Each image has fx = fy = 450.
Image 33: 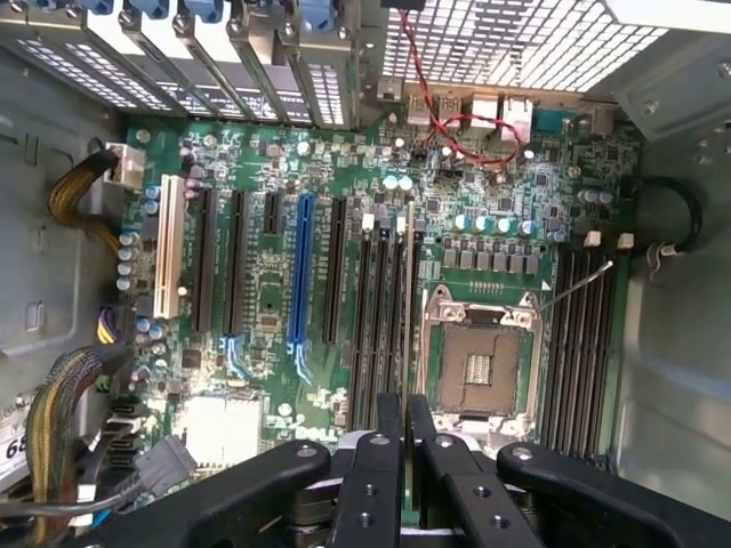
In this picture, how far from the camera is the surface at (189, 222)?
10.8 inches
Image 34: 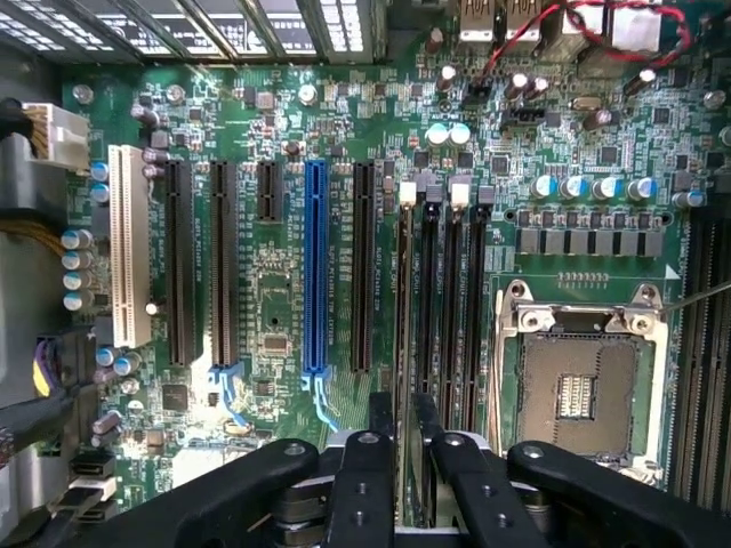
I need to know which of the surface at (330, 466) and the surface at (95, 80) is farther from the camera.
The surface at (95, 80)
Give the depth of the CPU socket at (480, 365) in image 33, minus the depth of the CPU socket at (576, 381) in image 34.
3.4 inches
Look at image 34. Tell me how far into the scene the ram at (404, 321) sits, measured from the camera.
7.7 inches
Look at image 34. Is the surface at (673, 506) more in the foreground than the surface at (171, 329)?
Yes
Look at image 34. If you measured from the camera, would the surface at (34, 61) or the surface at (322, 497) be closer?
The surface at (322, 497)
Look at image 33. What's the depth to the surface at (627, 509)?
3.1 inches
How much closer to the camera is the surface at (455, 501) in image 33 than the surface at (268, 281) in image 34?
4.6 inches
